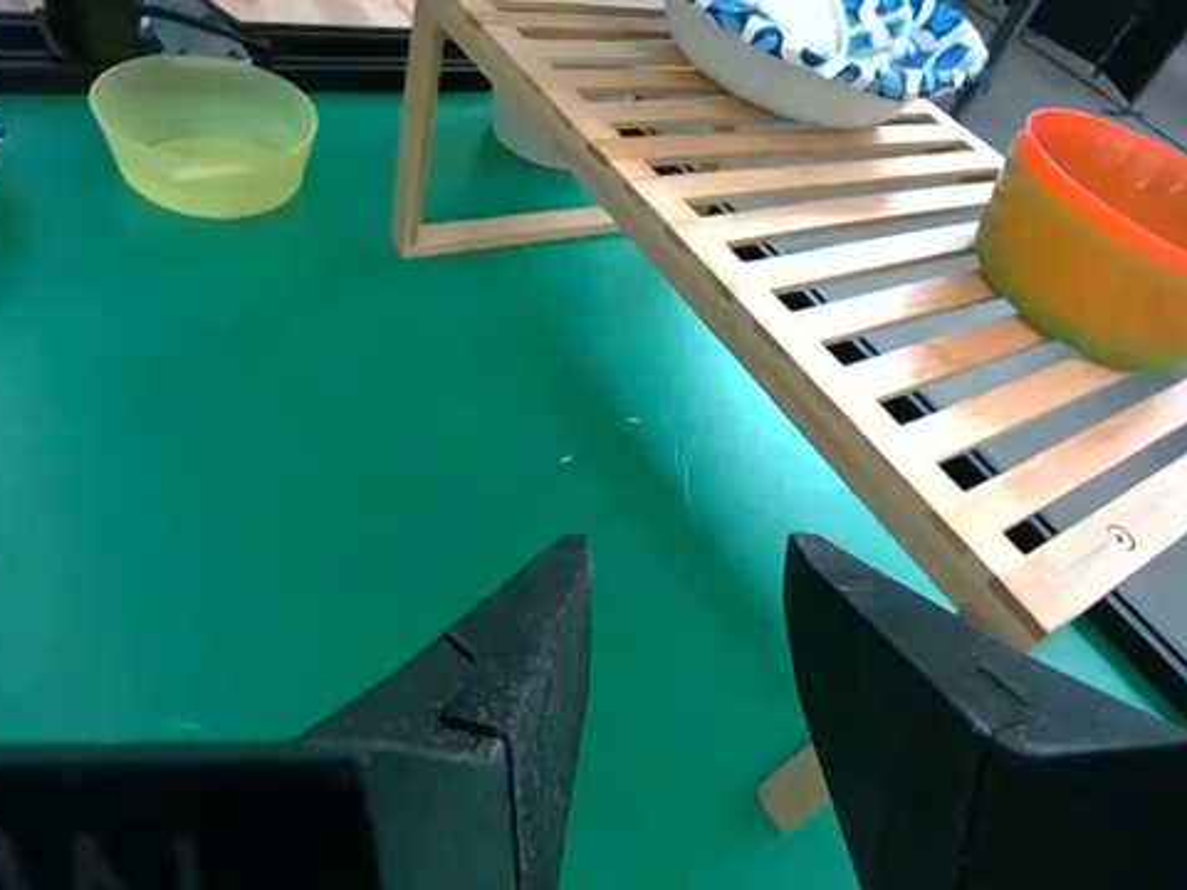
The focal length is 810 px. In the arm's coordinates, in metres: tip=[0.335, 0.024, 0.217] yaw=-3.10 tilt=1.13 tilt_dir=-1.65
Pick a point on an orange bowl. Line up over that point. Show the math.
Orange bowl: pixel (1138, 258)
Spot straight below the gripper: below the picture
Gap right in the picture ≈ 0.173 m
Gap up in the picture ≈ 0.173 m
Picture right, in the arm's axes = (cos(yaw), sin(yaw)) = (cos(-3.10), sin(-3.10)) = (-0.999, -0.042)
Picture up, in the arm's axes = (-sin(yaw), cos(yaw)) = (0.042, -0.999)
Move = gap right × picture right + gap up × picture up = 0.173 × (-0.999, -0.042) + 0.173 × (0.042, -0.999) = (-0.166, -0.180) m
Target = tip + move = (0.335, 0.024) + (-0.166, -0.180) = (0.169, -0.156) m
Length of the move = √((-0.166)² + (-0.180)²) = 0.245 m
Already lined up (within 0.02 m)? 0.245 ≥ 0.02, so no
